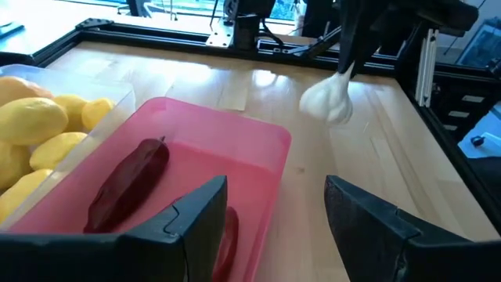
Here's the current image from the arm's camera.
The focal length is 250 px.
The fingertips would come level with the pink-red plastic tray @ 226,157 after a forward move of 22.3 centimetres.
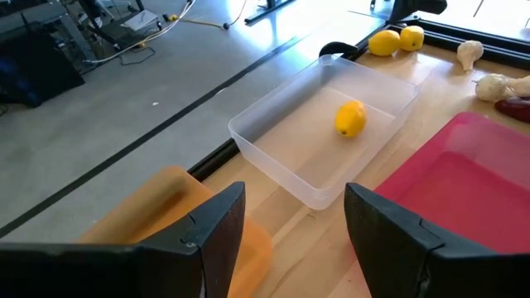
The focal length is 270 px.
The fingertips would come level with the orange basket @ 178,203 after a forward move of 24.3 centimetres.
